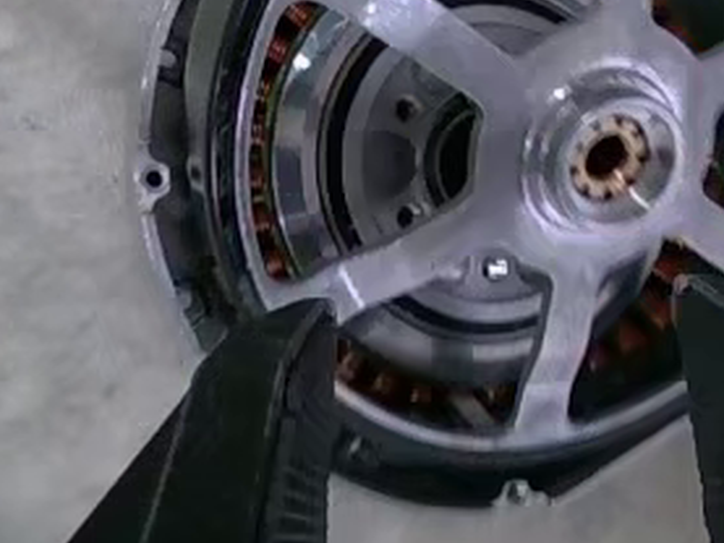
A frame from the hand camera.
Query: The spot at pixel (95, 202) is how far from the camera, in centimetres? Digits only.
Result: 11.9
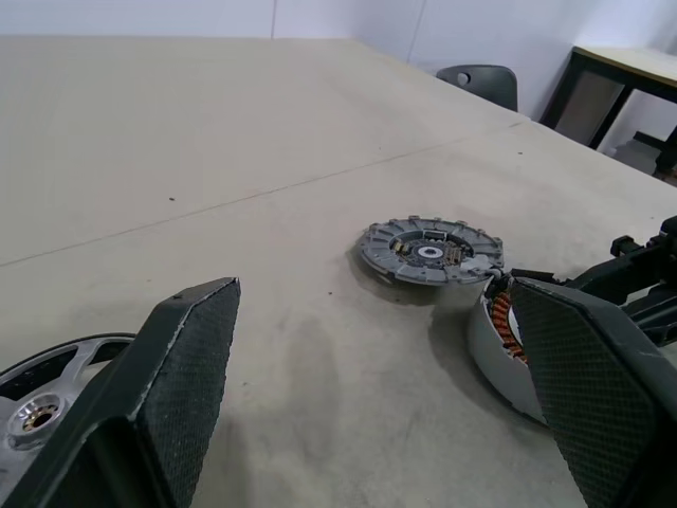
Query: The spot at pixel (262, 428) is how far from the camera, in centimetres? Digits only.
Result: 16.7
